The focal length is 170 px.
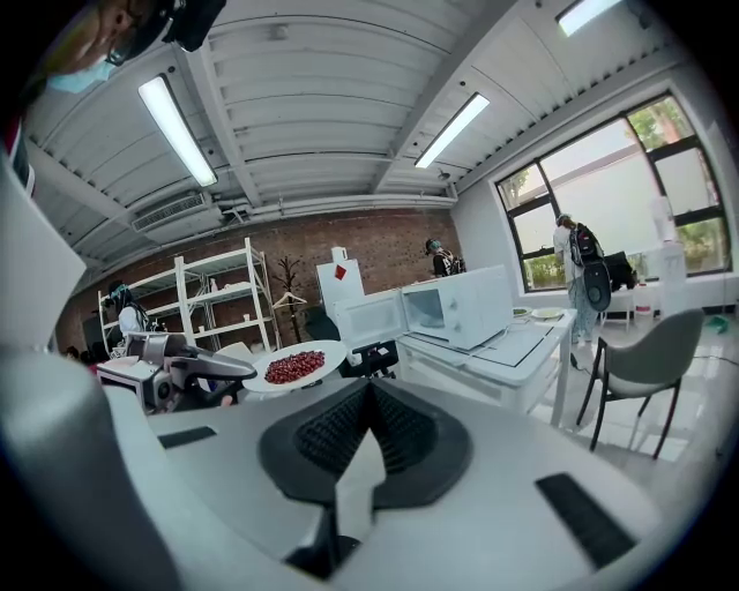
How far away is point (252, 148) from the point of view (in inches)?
48.17

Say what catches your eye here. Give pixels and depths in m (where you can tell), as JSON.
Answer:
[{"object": "microwave", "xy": [456, 306], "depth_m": 0.463}, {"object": "plate", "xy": [295, 366]}]

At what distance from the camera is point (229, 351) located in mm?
1226

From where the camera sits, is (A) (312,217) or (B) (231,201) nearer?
(B) (231,201)

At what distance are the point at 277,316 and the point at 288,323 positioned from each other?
16.8 centimetres

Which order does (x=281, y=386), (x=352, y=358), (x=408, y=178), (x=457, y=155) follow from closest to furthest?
(x=281, y=386) < (x=352, y=358) < (x=457, y=155) < (x=408, y=178)

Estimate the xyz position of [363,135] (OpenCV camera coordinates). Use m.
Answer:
(-0.064, -1.684, 1.483)

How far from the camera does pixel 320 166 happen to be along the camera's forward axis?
6.091ft

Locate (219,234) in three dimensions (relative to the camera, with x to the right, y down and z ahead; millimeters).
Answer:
(-2186, -843, 2007)

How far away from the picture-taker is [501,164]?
1884 mm

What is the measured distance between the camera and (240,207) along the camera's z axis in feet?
5.689

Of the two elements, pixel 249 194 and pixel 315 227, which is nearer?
pixel 249 194

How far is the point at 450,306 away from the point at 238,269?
2590mm

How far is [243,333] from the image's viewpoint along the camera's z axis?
6.632 feet

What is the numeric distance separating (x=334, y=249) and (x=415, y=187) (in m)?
1.967

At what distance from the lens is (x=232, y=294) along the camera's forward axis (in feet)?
5.967

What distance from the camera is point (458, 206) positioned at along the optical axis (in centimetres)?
288.7

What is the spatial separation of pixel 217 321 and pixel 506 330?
293.2 centimetres
